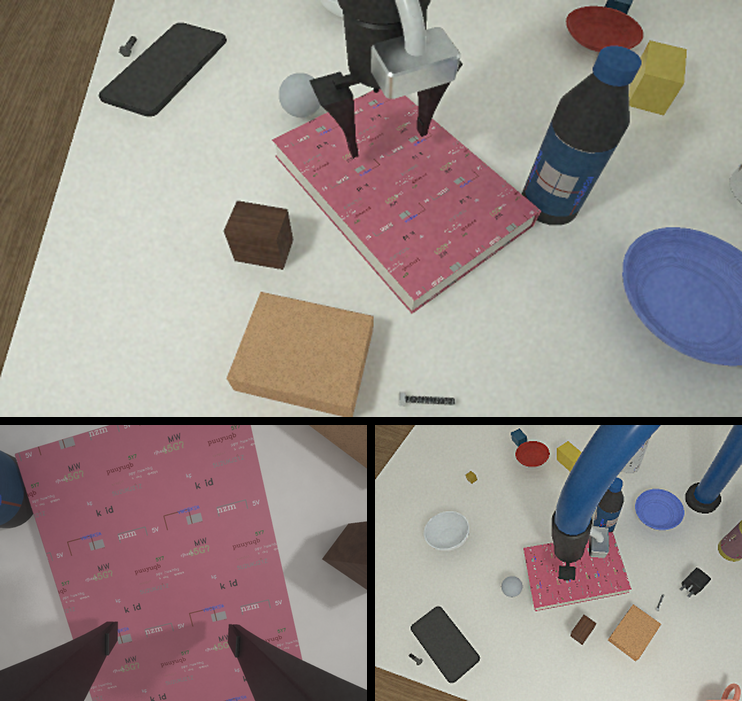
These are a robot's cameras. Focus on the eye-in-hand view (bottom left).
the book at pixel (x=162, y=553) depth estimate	0.14m.
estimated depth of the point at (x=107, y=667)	0.15m.
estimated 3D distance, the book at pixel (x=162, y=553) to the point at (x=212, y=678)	0.09m.
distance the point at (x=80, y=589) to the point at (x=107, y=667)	0.06m.
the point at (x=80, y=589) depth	0.15m.
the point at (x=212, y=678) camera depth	0.15m.
